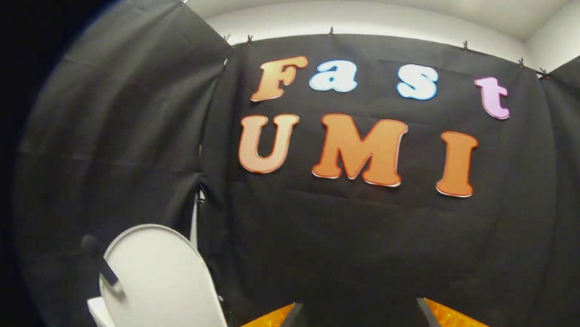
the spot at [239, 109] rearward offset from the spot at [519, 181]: 70 centimeters
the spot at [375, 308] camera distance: 81 centimeters
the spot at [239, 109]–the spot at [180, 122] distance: 36 centimeters
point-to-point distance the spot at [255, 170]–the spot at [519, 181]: 125 centimeters
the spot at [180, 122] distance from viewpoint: 124 centimeters
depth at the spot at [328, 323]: 89 centimeters
